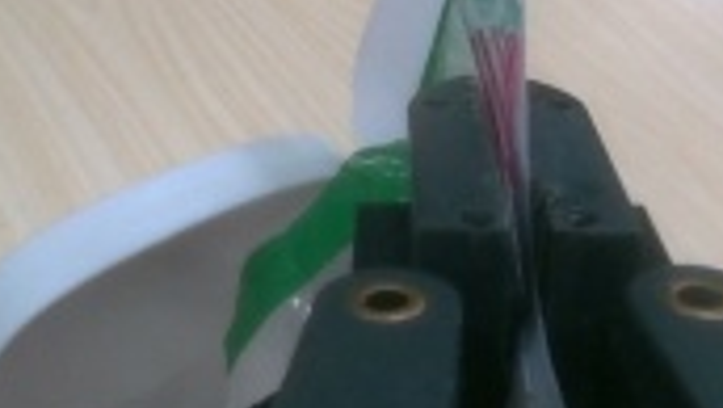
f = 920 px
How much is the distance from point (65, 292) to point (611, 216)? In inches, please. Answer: About 2.9 in
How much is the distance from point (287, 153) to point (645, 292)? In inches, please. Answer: About 2.7 in
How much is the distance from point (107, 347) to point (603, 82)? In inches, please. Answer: About 14.6 in
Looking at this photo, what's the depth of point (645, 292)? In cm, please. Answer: About 7.0 cm
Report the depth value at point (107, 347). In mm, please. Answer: About 139 mm
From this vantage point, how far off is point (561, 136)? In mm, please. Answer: About 96 mm
